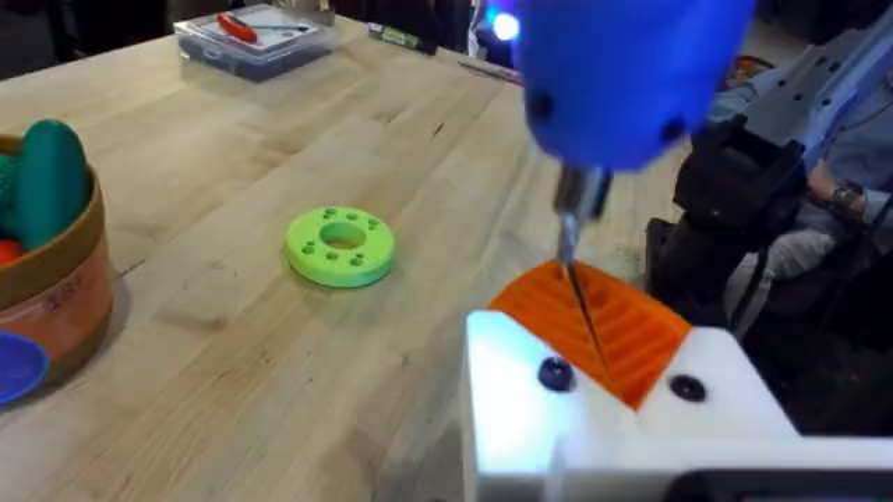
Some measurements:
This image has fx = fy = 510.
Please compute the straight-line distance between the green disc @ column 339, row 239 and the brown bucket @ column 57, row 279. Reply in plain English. Close to 21.1 cm.
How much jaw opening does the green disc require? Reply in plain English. roughly 8.5 cm
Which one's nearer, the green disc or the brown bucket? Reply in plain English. The closer one is the brown bucket.
